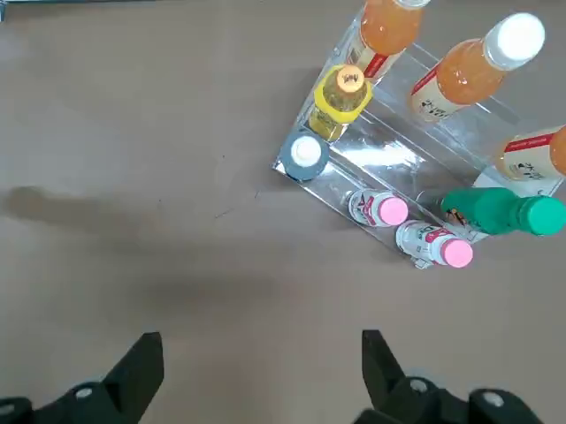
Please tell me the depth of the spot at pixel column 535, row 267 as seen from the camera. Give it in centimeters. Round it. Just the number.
67

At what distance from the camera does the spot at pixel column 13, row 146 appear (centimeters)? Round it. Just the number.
68

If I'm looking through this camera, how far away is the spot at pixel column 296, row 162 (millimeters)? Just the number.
452

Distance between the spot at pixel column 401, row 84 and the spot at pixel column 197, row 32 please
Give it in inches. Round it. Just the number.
16

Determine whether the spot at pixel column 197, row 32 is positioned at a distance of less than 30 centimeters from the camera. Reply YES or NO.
NO

